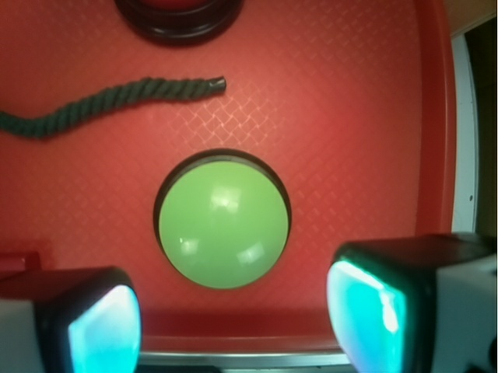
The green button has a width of 7.1 cm.
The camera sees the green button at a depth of 13.8 cm.
